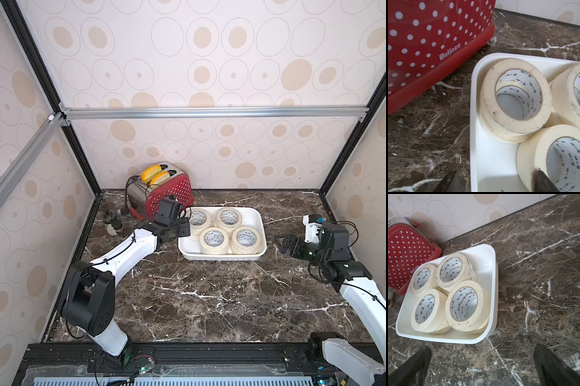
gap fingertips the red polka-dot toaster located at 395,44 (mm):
157
